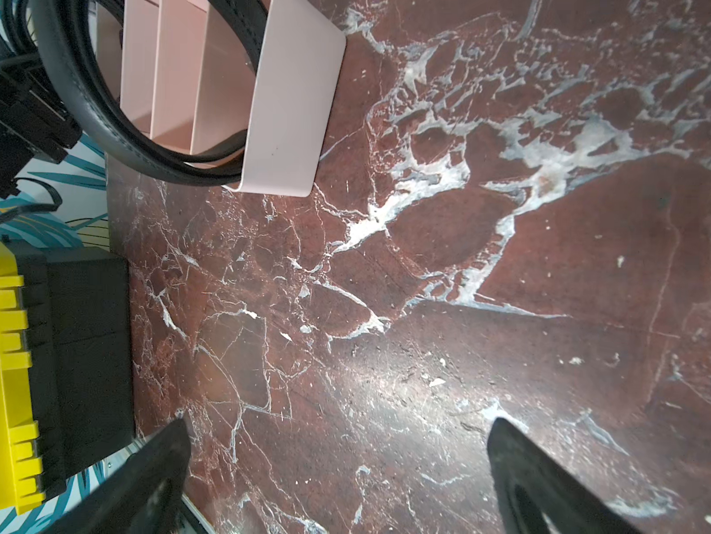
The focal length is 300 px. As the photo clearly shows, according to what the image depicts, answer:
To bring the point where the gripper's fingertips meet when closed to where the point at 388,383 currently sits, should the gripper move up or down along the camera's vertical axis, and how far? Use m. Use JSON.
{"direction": "down", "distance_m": 0.032}

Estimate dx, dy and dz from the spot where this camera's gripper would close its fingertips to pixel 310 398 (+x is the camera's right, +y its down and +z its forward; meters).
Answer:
(-0.036, 0.062, 0.177)

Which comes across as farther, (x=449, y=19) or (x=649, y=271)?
(x=449, y=19)

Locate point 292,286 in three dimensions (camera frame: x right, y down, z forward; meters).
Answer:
(-0.059, 0.017, 0.273)

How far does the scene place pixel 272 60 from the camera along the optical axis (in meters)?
0.173

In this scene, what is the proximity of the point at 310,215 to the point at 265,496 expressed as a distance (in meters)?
0.293

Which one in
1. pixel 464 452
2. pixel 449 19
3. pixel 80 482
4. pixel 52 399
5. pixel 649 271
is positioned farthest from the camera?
pixel 80 482

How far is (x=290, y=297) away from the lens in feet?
0.902

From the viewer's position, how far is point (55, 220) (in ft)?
1.691

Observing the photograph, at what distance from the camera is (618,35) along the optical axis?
0.143 m

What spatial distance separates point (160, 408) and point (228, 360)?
9.21 inches

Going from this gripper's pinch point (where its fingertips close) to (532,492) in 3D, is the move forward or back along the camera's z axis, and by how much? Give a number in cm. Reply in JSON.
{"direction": "back", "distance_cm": 1.7}

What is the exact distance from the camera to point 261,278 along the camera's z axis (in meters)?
0.295

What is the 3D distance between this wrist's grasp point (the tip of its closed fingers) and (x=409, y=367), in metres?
0.129

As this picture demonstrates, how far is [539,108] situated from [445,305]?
0.112 meters

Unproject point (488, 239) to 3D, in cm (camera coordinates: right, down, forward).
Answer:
(7.7, -1.5, 18.0)

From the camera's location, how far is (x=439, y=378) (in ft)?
0.674

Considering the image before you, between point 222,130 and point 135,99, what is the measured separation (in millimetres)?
146

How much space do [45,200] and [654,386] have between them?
0.796 meters

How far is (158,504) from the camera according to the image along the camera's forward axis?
0.260 feet

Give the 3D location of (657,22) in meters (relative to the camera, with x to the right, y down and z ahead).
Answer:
(0.129, -0.098, 0.136)

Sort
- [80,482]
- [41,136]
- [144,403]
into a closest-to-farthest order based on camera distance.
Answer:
[41,136] < [144,403] < [80,482]

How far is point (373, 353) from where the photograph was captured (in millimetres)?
232

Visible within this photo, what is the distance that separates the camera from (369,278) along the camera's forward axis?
22.7 cm

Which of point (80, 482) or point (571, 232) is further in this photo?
point (80, 482)

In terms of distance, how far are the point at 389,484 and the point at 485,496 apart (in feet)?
0.234

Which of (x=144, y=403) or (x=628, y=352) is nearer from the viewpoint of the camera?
(x=628, y=352)
